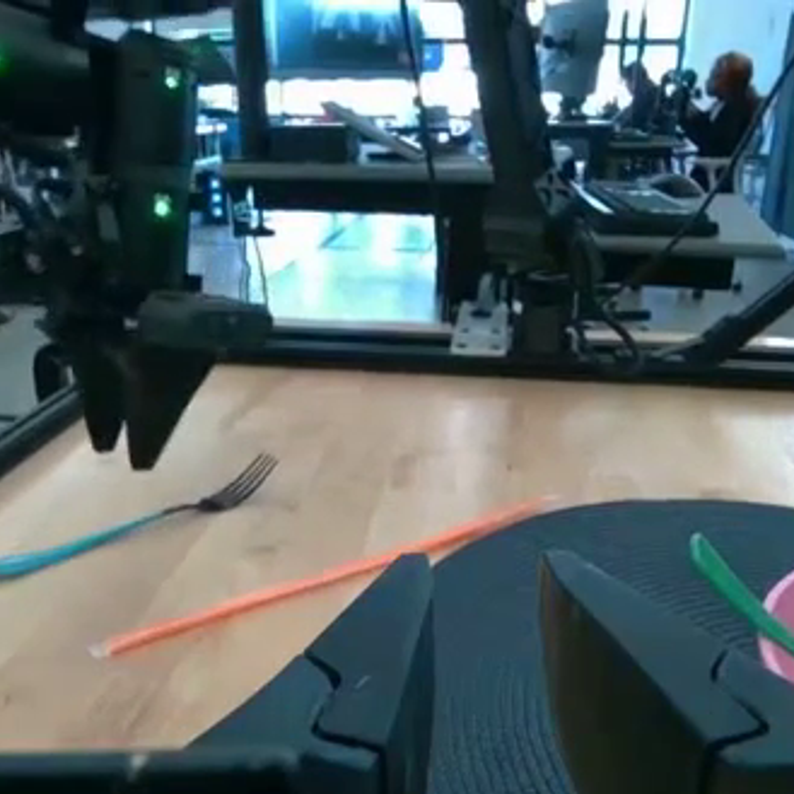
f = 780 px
the move, not forward, that aims the claw at the orange stick? [cm] Answer in a sentence. -> Jog 14.2 centimeters left and 15.5 centimeters down.
Which is nearer to the fingers' tips: the green utensil or the blue-handled fork? Answer in a sentence. -> Closest is the green utensil.
Range to the orange stick? [cm] Tell me briefly. -> About 36.1 centimeters from the camera.
